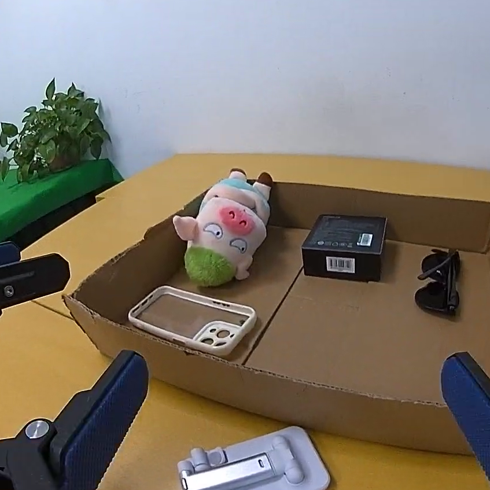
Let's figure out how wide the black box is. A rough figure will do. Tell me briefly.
10 cm or so.

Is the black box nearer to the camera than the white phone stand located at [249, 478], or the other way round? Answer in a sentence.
Pretty sure it's the white phone stand.

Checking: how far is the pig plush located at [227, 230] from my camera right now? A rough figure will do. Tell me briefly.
Roughly 42 cm.

